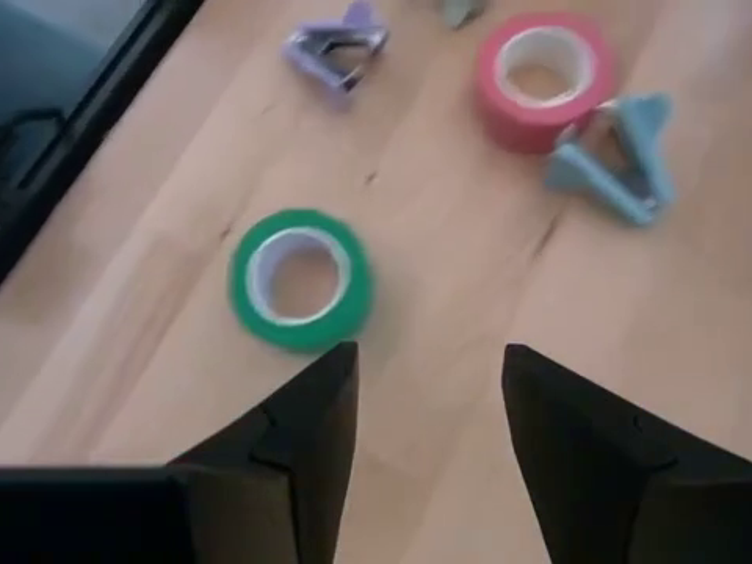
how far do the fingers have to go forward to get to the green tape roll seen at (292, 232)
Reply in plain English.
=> 11.8 centimeters.
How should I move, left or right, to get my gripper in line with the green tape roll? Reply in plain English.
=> Left, I think.
